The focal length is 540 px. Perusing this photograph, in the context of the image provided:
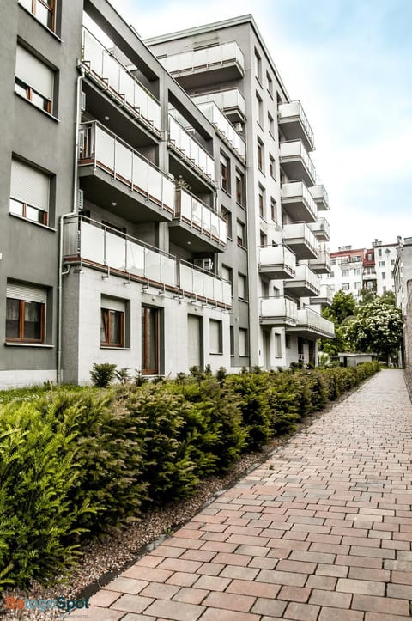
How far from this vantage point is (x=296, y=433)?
10.7 m

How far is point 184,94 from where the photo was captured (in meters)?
21.1

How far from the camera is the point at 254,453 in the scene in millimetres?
8414

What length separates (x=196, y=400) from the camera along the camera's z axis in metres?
6.32

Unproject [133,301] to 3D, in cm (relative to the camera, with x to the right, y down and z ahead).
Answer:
(-208, -27, 1533)

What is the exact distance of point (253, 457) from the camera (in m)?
8.09

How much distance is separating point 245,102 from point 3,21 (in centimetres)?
1841

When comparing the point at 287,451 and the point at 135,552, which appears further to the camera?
the point at 287,451

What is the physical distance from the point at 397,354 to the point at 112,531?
7357 centimetres

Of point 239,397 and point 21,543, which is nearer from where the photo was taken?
point 21,543

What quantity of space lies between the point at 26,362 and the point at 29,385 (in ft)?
1.65

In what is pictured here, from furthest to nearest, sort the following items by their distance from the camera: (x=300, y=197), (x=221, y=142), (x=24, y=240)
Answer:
(x=300, y=197) > (x=221, y=142) > (x=24, y=240)

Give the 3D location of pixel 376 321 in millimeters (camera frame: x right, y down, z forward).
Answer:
(21869, 1432, 68688)

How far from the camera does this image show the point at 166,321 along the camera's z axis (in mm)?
17453

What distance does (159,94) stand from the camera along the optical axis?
19188 mm

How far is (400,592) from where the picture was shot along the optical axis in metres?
3.41

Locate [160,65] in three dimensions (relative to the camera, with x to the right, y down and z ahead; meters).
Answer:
(-1.62, -8.82, 19.30)

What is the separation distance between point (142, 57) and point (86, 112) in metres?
3.64

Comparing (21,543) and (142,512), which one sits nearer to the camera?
(21,543)

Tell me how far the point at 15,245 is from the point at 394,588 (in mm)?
10516

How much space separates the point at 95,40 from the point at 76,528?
14.3 meters

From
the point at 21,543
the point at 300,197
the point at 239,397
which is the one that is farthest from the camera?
the point at 300,197

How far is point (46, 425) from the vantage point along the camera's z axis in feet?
12.0
